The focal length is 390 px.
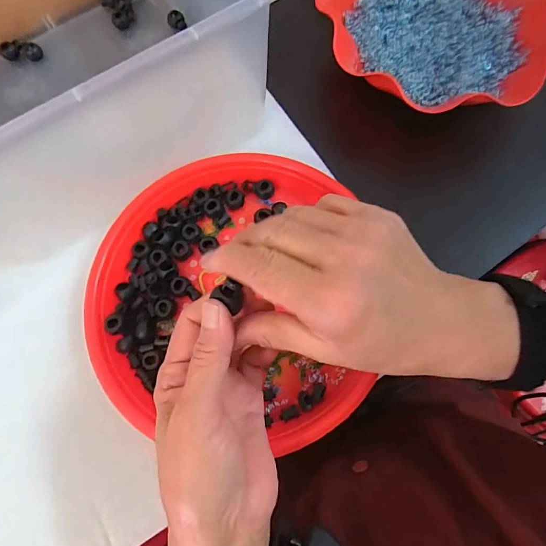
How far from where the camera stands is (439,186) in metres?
0.47

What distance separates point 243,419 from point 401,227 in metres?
0.15

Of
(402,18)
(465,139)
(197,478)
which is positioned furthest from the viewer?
(465,139)

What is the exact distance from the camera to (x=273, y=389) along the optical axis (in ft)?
1.04

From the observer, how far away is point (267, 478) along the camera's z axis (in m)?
0.22

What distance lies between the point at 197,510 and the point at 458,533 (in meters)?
0.14

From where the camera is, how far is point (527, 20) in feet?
1.18

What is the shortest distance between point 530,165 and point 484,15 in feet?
0.53

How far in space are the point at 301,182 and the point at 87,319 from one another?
0.21m

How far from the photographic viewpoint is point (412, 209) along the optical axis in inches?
19.27

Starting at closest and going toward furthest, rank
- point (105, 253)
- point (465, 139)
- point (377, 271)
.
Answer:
point (377, 271) → point (105, 253) → point (465, 139)

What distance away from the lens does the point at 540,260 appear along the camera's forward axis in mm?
637

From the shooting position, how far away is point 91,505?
313 mm

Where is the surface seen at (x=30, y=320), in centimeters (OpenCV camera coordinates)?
(-20.7, 4.1, 35.7)

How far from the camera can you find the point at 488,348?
0.628 ft

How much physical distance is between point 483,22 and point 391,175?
7.43 inches

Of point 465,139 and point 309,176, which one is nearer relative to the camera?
point 309,176

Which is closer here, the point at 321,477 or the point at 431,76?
the point at 321,477

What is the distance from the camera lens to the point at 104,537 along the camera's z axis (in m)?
0.31

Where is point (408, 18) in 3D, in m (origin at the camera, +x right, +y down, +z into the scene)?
(0.141, -0.264, 0.391)

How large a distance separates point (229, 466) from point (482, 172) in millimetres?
411

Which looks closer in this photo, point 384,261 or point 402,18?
point 384,261

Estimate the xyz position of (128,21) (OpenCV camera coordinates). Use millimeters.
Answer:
(-155, -273, 433)
